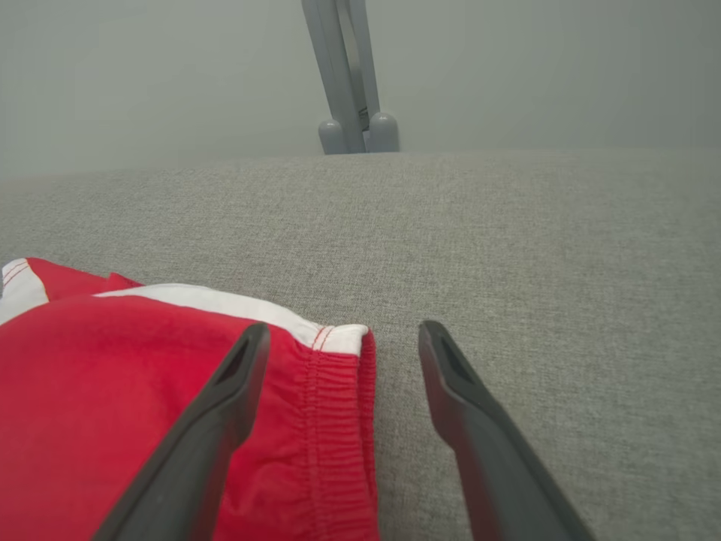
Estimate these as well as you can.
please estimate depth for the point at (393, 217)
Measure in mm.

Approx. 223 mm.

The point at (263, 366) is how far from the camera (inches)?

Approx. 3.7 in.

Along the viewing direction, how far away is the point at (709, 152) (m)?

Approx. 0.225 m.

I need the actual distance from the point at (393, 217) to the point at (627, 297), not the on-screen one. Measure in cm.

Approx. 12.0 cm.

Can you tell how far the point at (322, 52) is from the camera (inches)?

Approx. 18.5 in.

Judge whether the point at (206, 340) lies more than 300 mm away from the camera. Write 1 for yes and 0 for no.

0

